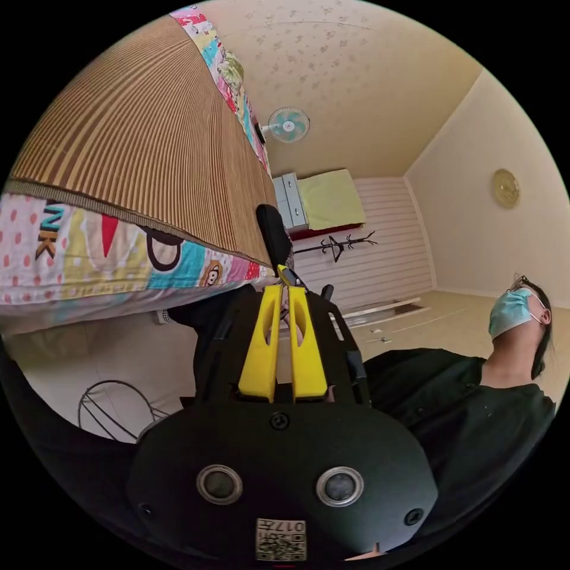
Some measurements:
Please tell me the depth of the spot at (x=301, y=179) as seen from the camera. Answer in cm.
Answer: 240.4 centimetres
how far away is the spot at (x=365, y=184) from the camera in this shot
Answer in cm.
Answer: 254.0 centimetres
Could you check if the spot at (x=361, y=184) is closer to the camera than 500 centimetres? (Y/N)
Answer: Y
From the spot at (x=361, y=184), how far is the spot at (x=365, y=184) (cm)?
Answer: 8.3 centimetres
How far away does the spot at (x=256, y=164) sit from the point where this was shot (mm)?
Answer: 892 millimetres
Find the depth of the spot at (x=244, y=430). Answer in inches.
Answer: 1.6 inches
